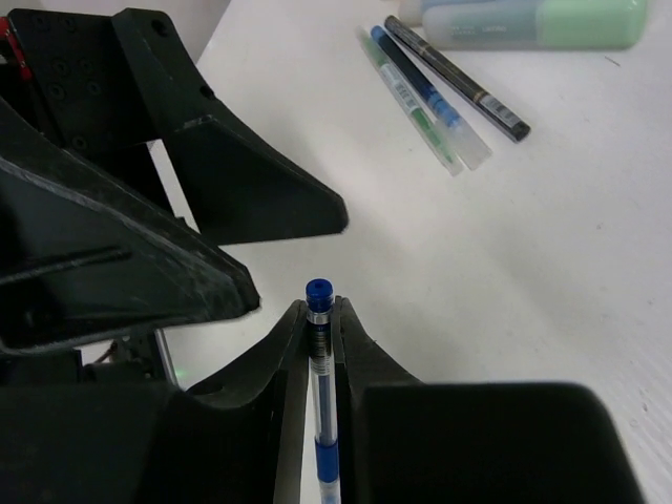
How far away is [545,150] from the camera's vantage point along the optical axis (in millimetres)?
212

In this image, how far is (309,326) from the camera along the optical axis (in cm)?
11.8

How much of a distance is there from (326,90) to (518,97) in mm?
158

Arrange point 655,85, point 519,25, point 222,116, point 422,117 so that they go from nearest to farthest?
point 222,116
point 655,85
point 519,25
point 422,117

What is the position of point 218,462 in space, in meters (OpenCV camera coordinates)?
(-0.011, 0.019, 0.038)

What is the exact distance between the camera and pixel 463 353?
0.740 feet

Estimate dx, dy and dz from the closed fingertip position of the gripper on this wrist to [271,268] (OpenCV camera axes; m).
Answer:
(-0.050, -0.008, 0.197)

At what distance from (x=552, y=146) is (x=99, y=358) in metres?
0.528

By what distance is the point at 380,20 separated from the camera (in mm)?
303

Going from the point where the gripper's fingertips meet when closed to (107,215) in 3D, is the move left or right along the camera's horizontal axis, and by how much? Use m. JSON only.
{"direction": "left", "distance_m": 0.053}

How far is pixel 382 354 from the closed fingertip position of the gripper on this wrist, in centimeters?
5.8

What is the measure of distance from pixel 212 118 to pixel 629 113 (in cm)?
18.5

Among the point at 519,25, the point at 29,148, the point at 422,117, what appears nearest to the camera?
the point at 29,148

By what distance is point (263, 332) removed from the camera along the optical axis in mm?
341

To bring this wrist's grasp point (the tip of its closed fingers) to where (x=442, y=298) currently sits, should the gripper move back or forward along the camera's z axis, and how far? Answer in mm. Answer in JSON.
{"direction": "forward", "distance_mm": 90}

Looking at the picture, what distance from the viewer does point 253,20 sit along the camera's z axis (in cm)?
42.2

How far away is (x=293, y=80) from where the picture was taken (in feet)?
1.189

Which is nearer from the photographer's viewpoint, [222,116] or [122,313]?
[122,313]

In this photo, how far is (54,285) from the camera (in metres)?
0.124

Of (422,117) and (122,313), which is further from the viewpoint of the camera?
(422,117)

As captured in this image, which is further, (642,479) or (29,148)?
(642,479)

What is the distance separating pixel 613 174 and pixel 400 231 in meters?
0.117

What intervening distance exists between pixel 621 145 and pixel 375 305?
157mm

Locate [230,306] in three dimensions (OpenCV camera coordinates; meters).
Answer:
(-0.027, 0.013, 0.106)

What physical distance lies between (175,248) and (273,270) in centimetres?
24.1

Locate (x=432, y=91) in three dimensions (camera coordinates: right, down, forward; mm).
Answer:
(58, -101, 257)

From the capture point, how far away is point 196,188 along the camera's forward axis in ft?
0.569
